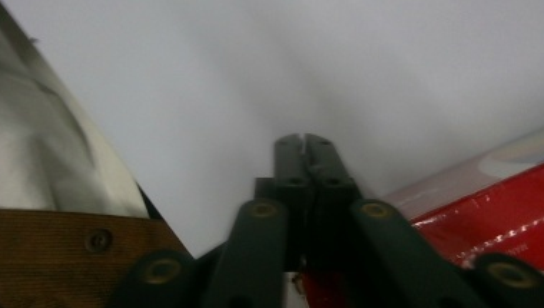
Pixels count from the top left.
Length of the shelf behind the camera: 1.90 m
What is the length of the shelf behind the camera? 1.90 m
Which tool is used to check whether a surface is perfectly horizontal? A spirit level.
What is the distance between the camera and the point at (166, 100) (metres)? 0.149
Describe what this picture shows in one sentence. A dark gripper with its fingers close together points over a plain pale surface, with a shiny red item at the lower right and a brown item and whitish fabric-like material at the left.
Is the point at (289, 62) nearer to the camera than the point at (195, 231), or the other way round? point at (195, 231)
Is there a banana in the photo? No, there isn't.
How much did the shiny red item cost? The photo can't tell me that.
